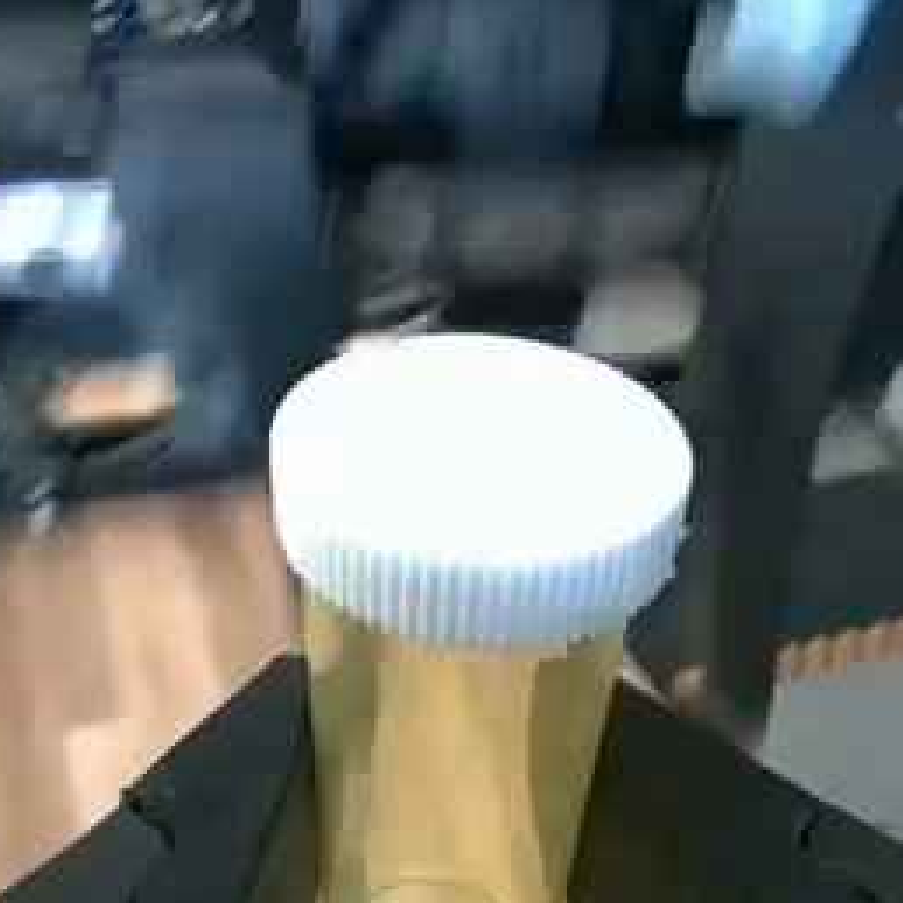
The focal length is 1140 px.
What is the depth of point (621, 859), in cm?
8.3
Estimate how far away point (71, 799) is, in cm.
55.5
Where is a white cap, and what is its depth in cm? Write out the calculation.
Location: (477, 456)
Edges: (274, 493), (687, 493)
Size in the image = 687 − 274 = 413 px
True size ≈ 2.6 cm
Depth = focal length × true size ÷ size in the image = 1140 × 2.6 ÷ 413 = 7.2 cm
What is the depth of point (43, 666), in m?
0.63
